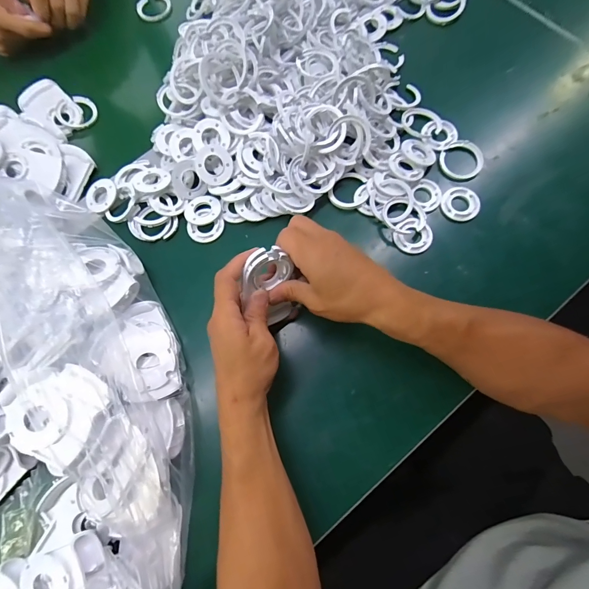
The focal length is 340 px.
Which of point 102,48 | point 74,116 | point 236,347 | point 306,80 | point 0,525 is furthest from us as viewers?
point 102,48

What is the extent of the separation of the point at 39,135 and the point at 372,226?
0.435 m

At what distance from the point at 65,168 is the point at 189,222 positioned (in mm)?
179

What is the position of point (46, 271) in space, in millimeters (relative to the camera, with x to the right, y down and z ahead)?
(-237, -20, 335)

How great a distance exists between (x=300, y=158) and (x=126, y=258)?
0.742ft

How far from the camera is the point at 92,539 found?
0.936 feet

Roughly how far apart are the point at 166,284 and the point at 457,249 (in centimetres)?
35.2

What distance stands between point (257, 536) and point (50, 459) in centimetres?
20.3

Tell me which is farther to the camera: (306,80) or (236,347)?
(306,80)

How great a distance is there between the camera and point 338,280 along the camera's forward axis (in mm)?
285

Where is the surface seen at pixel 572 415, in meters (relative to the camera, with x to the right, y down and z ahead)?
(0.243, 0.106, 0.278)

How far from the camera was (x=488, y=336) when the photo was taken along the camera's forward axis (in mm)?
282

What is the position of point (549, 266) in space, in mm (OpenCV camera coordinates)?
(294, -30, 382)

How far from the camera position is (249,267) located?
0.311 metres

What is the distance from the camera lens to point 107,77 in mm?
686

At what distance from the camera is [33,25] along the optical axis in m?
0.503

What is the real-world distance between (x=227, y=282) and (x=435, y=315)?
0.182 meters

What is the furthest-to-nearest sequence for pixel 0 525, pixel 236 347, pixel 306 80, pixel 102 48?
pixel 102 48, pixel 306 80, pixel 0 525, pixel 236 347

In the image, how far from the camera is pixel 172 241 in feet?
1.397

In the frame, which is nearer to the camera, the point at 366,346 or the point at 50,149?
the point at 366,346

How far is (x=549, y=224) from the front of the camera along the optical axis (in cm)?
39.7

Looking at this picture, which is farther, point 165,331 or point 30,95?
point 30,95

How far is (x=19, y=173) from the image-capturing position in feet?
1.450
